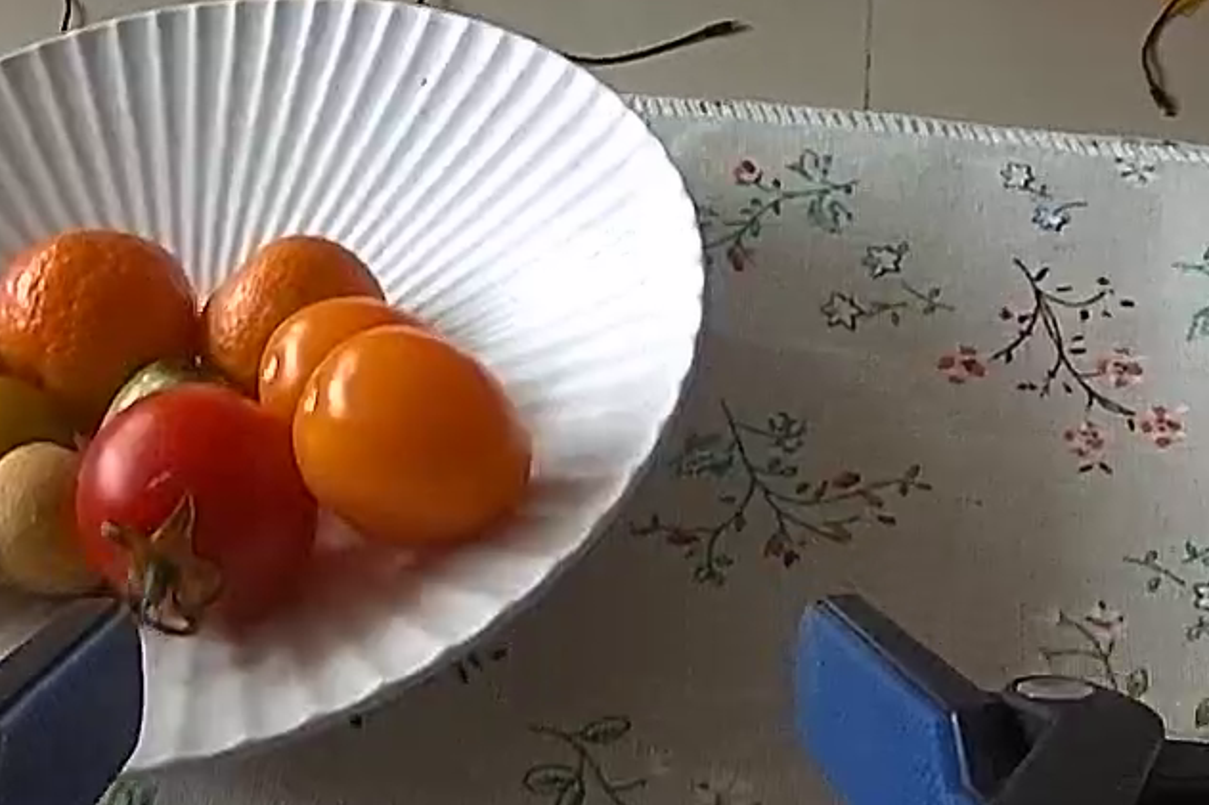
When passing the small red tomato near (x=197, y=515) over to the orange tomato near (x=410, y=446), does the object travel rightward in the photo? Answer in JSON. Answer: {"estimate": "yes"}
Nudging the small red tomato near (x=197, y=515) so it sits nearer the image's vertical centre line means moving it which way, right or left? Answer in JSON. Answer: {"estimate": "right"}
